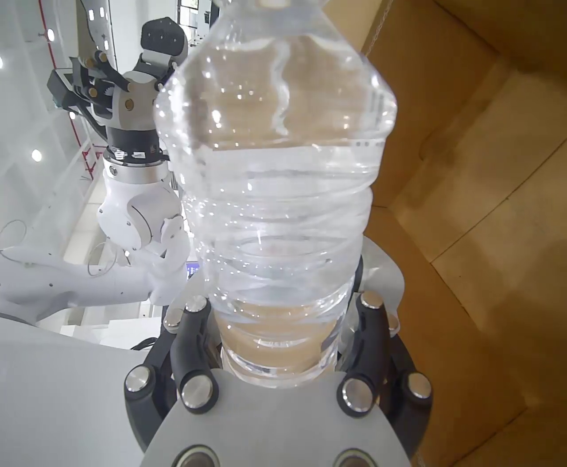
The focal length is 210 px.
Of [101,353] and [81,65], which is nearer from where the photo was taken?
[81,65]

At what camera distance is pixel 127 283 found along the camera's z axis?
1.421 ft

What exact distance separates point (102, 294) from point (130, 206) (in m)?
0.278

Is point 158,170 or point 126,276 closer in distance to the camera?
point 158,170

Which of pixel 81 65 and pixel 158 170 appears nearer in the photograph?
pixel 81 65

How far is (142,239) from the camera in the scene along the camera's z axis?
11.11 inches

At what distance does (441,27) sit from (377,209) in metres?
0.207

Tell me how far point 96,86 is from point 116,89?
1.7 cm

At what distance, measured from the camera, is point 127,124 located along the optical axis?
22.0 centimetres

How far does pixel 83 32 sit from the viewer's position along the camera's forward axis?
15.7 centimetres

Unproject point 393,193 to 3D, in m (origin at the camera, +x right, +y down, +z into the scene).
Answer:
(0.158, -0.058, 0.297)

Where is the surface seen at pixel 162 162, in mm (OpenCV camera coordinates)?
(-152, -93, 271)

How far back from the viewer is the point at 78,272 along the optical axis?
1.322 feet

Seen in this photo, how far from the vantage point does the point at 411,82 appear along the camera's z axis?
0.208 meters

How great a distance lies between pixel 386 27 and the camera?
0.584 ft

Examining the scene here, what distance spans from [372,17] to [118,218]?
1.153ft

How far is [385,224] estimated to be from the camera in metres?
0.290
